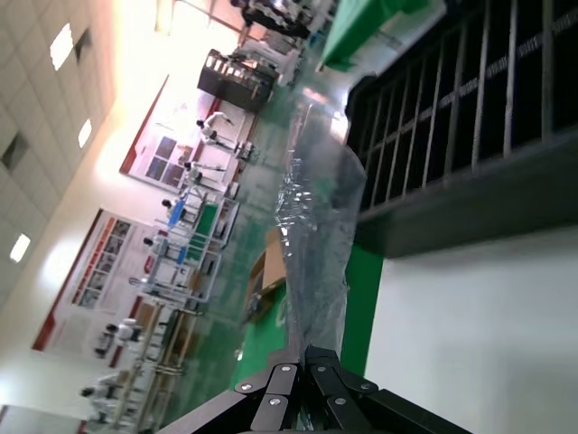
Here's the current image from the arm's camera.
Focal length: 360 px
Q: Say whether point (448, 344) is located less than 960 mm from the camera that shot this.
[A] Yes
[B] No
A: A
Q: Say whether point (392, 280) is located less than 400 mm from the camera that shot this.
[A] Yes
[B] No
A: B
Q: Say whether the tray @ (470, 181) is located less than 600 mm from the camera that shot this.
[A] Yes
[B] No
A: A
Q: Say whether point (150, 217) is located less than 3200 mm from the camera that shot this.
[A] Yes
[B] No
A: B
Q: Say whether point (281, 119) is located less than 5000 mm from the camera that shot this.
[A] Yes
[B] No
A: B
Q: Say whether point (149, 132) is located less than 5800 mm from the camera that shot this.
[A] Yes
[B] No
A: B
